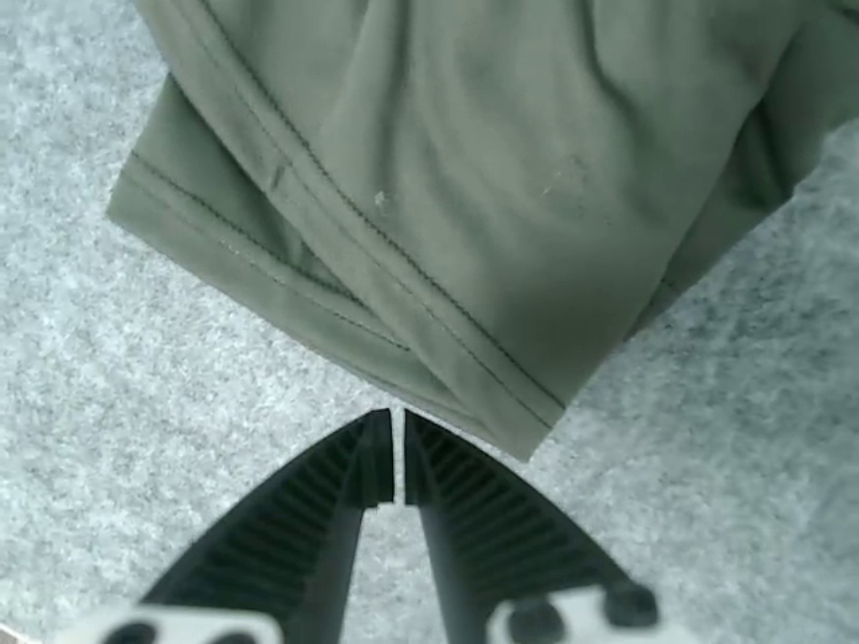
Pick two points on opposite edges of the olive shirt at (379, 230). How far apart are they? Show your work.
True span ≈ 16.4 cm
Edge pixels: (128, 230), (749, 230)
Span in pixels = 749 - 128 = 621 px
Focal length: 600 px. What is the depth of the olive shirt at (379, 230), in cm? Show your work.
Depth = focal length · true span / span in pixels = 600 · 16.4 / 621 = 15.8 cm
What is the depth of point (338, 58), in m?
0.16
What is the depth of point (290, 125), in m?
0.17
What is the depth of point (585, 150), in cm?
15.3
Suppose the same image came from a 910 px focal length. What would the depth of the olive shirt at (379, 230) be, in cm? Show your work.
Depth = focal length · true span / span in pixels = 910 · 16.4 / 621 = 24.0 cm
